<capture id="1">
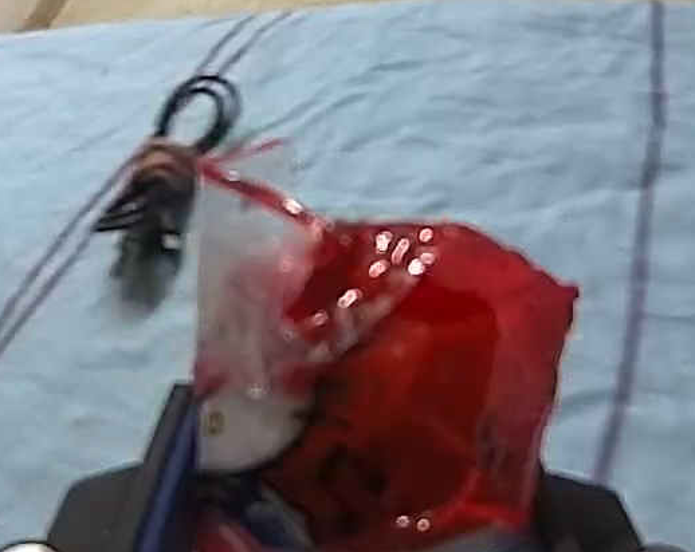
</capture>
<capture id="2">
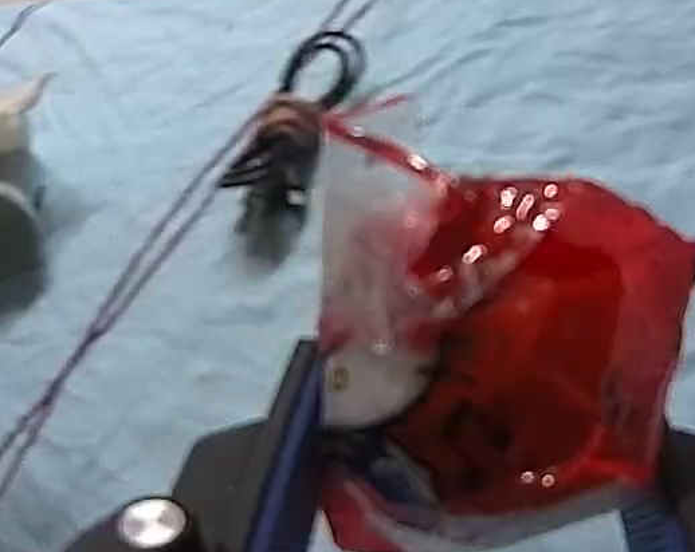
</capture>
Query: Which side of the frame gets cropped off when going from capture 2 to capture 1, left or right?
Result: left
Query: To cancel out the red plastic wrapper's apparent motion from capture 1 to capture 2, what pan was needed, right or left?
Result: right
